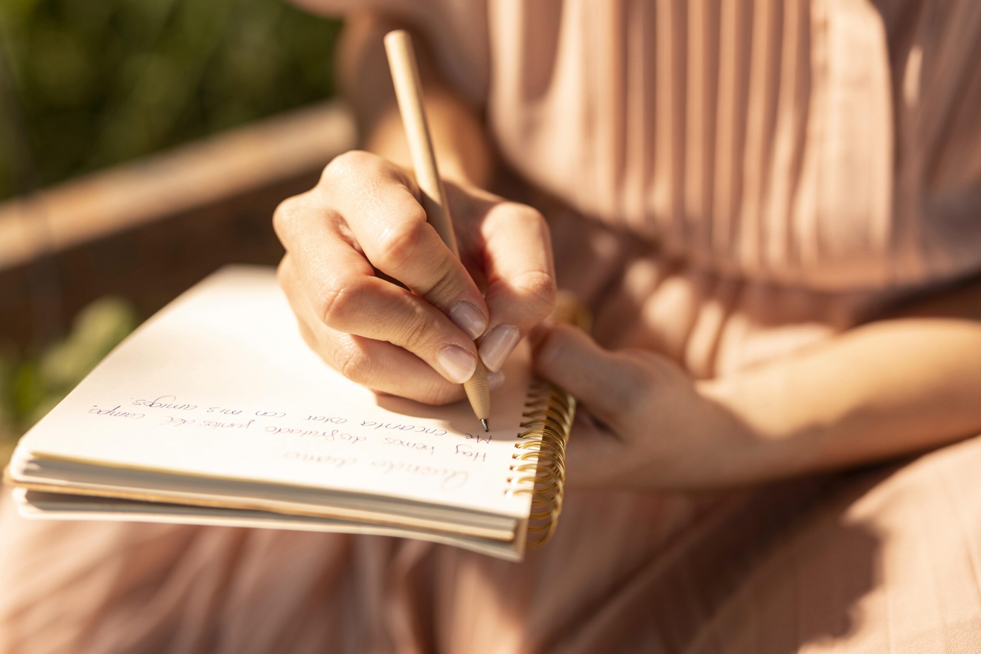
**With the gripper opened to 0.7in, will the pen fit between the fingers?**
Yes.

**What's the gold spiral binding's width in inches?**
Something like 0.6in.

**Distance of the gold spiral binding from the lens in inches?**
I'd say 11.8in.

